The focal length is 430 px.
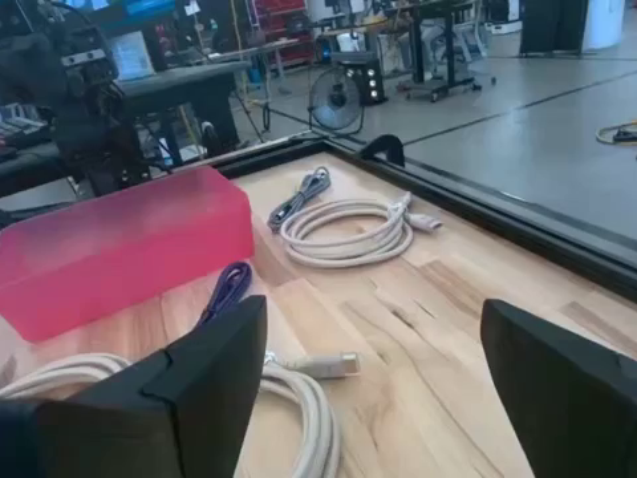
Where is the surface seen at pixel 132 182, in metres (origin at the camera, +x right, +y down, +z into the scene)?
(-0.297, -0.090, 0.698)

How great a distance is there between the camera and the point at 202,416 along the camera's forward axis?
0.226ft

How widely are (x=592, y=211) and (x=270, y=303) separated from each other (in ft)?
7.593

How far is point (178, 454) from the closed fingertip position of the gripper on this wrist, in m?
0.060

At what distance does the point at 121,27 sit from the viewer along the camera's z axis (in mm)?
990

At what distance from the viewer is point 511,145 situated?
3286 mm

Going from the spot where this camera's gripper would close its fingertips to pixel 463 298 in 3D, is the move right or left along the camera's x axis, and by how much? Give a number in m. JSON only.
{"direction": "right", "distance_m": 0.106}

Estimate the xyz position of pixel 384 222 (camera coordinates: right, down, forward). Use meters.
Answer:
(0.077, -0.019, 0.502)

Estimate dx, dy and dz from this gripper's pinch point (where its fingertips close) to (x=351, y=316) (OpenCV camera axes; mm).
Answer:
(13, 46, 252)

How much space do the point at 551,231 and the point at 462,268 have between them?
90 millimetres

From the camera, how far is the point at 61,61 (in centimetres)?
48.6

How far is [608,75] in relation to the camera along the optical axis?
440.0 centimetres

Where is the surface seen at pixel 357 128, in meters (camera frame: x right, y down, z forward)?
(0.413, -1.156, 4.508)

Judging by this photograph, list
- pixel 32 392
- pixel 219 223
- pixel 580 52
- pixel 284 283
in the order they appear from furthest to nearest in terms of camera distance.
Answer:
pixel 580 52, pixel 219 223, pixel 284 283, pixel 32 392

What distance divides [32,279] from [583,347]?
17.06 inches

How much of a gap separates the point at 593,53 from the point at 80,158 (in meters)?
6.113

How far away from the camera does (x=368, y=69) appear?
505.1 cm

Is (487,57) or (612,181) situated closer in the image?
(612,181)

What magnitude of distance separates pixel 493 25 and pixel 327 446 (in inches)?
253.79

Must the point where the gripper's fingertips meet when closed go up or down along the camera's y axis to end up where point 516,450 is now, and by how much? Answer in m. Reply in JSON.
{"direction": "down", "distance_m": 0.097}

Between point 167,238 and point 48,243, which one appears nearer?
point 167,238

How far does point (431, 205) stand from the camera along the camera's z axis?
51.8cm

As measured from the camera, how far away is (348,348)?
327 mm

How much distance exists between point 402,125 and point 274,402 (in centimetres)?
424.7

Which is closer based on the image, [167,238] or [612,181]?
[167,238]

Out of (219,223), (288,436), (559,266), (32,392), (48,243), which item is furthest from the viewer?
(48,243)

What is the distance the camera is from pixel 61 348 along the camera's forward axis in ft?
1.300
